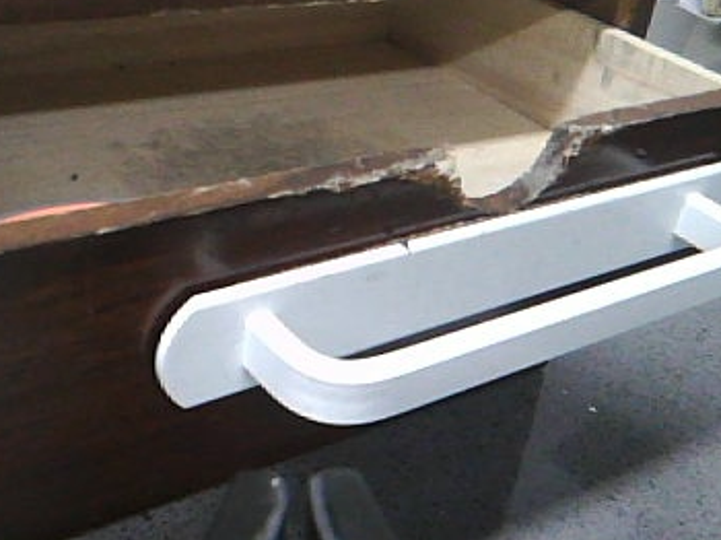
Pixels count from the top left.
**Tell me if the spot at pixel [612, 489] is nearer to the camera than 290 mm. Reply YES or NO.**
NO

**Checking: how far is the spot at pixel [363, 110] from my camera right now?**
In camera coordinates, the spot at pixel [363, 110] has a depth of 438 mm.

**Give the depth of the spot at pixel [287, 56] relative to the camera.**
In camera coordinates, the spot at pixel [287, 56] has a depth of 477 mm.

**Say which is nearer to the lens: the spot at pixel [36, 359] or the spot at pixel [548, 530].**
From the camera's viewpoint, the closer of the spot at pixel [36, 359] and the spot at pixel [548, 530] is the spot at pixel [36, 359].

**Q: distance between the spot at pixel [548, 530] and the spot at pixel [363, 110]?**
The vector from the spot at pixel [548, 530] to the spot at pixel [363, 110] has a length of 189 mm.

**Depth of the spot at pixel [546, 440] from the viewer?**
From the viewpoint of this photo, the spot at pixel [546, 440] is 465 mm away.

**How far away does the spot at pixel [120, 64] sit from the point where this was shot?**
The picture puts the spot at pixel [120, 64] at a depth of 433 mm.

